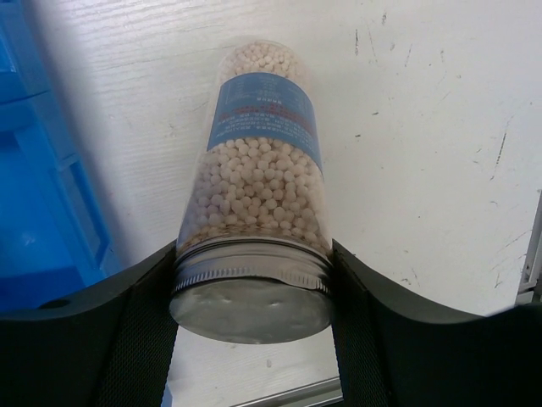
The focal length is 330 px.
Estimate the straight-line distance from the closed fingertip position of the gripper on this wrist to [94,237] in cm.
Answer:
13.7

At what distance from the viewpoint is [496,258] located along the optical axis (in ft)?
1.196

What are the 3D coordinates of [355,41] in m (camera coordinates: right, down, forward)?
(0.061, -0.120, 0.238)

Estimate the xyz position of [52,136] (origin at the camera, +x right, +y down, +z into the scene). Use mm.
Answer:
(-124, -41, 186)

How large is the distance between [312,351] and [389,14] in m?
0.338

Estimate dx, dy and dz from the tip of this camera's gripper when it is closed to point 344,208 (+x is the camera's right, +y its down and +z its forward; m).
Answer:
(0.072, -0.017, 0.151)

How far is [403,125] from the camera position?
0.274 m

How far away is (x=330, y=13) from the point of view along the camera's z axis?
0.227m

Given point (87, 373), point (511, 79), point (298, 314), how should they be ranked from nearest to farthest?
point (87, 373) → point (298, 314) → point (511, 79)

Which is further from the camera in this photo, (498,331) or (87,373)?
(87,373)

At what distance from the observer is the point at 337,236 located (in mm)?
313

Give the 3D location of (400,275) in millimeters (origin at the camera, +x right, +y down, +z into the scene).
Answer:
(138, 71, 351)

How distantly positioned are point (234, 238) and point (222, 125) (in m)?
0.063

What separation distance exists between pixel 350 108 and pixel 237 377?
0.314 m

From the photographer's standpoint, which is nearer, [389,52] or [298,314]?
[298,314]

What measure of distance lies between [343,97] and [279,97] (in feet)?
0.365

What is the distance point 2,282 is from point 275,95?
0.896 ft

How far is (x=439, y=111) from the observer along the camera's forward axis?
0.273 meters

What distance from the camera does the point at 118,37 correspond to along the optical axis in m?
0.211

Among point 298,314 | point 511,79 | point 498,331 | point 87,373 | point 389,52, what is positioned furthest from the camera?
point 511,79

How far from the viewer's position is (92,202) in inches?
8.93

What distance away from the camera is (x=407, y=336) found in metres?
0.060

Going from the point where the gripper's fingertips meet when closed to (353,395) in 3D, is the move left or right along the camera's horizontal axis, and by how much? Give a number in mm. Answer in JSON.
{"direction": "right", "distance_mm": 31}

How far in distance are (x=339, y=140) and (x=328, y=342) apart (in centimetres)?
23.6

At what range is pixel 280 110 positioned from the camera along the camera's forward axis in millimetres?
153

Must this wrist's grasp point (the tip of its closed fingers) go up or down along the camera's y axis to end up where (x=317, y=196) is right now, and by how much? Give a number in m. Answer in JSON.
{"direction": "up", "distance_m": 0.021}

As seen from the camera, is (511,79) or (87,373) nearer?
(87,373)
